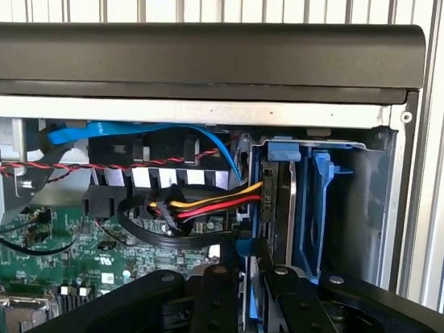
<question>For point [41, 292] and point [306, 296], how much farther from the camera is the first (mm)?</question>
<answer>259 mm</answer>
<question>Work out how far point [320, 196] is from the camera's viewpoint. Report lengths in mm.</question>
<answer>196 mm</answer>
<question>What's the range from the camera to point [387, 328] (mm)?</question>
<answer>87 mm</answer>
